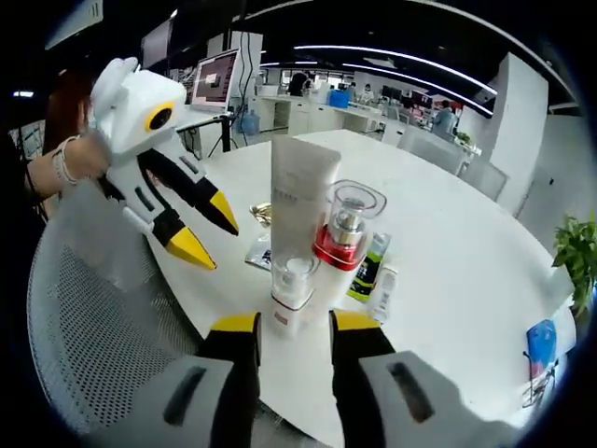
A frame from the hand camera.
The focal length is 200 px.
The range from the camera to the green tube at (368, 265) is 28.2 cm.
Measured from the camera, the spot at pixel (448, 310) is 21.7 cm away.
Relative to the camera, the small white tube at (382, 294) sits at a depth of 21.3 cm.
Of the small white bottle at (294, 290) and the spot at pixel (176, 344), nearest the camera position is the small white bottle at (294, 290).
In this image, the depth of the spot at pixel (302, 166) is roughly 13.2 cm.
The spot at pixel (400, 169) has a depth from the camera of 65.5 cm.
The spot at pixel (333, 80) is at a depth of 451.8 cm.
